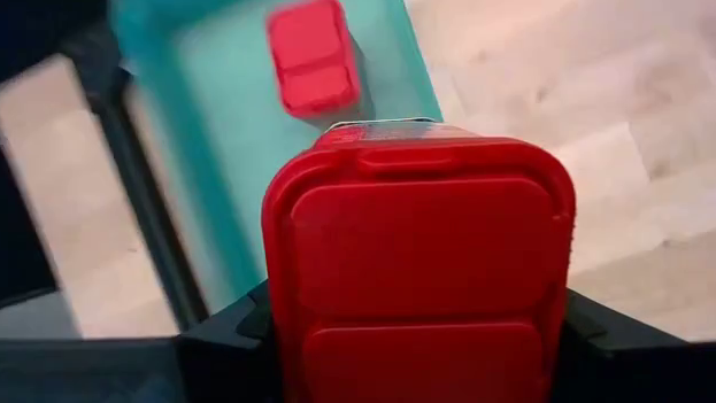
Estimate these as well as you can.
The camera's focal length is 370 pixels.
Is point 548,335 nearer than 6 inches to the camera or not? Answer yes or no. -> Yes.
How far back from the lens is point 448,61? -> 281 millimeters.
